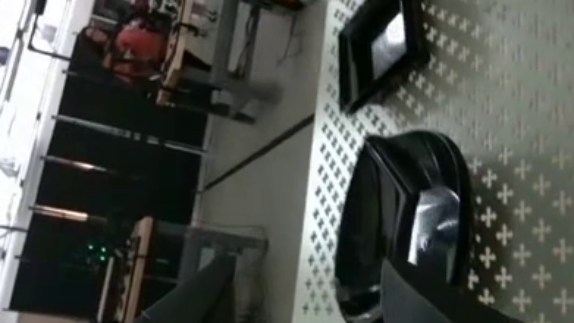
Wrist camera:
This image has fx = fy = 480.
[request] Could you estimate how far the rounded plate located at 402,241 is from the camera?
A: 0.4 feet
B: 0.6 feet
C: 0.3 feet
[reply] B
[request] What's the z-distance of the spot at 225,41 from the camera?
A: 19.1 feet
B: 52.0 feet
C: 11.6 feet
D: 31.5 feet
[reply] C
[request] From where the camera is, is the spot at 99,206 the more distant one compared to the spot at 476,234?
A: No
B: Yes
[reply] B
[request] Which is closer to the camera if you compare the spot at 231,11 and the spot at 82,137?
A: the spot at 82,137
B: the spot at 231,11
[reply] B
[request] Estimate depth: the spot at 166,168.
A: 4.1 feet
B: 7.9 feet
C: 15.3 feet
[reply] C
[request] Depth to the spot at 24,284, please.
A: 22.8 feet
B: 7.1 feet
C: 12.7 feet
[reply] C
